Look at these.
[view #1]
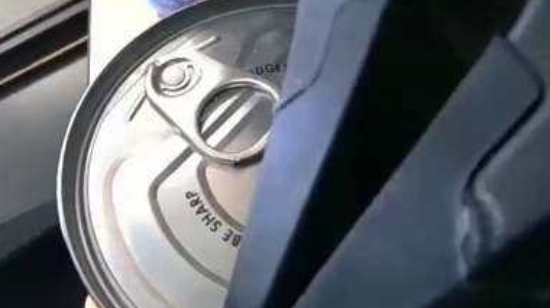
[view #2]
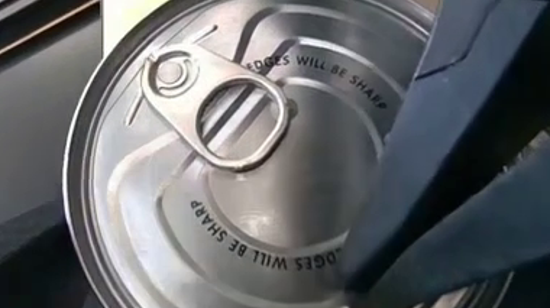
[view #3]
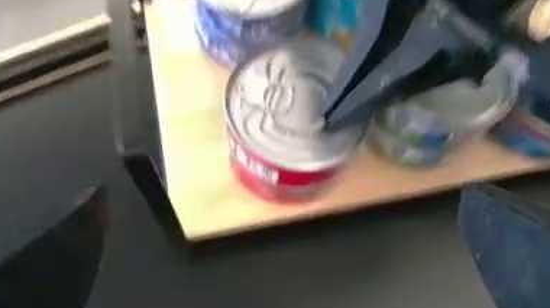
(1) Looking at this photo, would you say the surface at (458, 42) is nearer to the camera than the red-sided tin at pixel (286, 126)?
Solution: Yes.
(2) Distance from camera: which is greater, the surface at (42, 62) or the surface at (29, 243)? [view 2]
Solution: surface at (42, 62)
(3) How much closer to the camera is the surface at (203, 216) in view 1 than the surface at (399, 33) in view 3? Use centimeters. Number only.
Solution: 15.8
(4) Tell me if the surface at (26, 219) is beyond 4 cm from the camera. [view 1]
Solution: Yes.
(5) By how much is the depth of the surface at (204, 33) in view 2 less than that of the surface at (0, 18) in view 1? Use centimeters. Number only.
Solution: 149.9
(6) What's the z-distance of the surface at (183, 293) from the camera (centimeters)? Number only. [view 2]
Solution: 9.1
